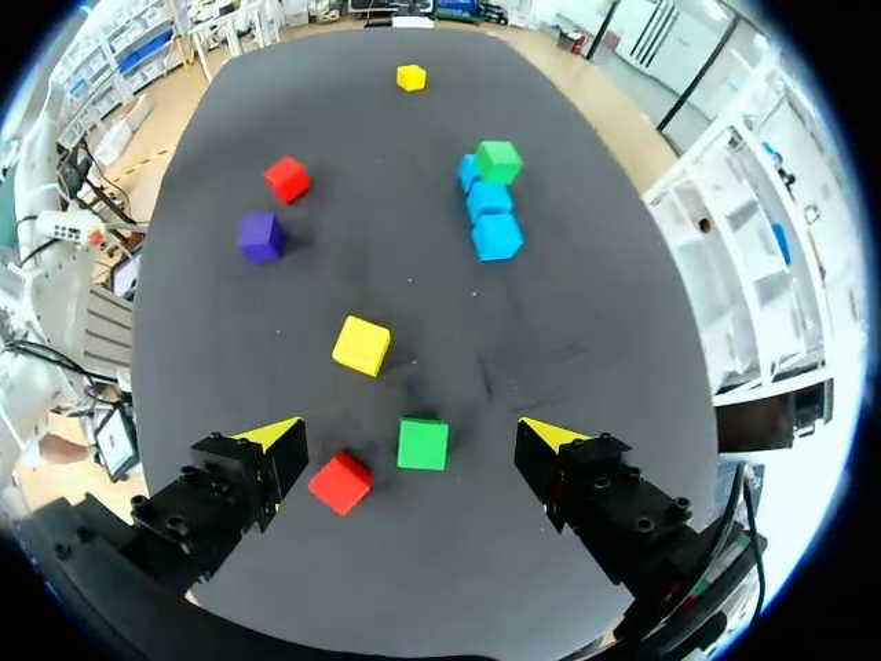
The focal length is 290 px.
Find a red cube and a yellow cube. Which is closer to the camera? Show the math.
Red cube: pixel (344, 481), depth ~ 15.8 cm
Yellow cube: pixel (362, 343), depth ~ 18.6 cm
Compare the depths: 15.8 < 18.6
Answer: red cube
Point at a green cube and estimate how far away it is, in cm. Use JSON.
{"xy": [420, 439], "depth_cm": 17.1}
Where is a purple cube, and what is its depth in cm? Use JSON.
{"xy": [262, 237], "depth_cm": 19.9}
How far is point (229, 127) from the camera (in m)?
0.275
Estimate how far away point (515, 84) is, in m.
0.360
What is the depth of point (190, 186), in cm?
24.2
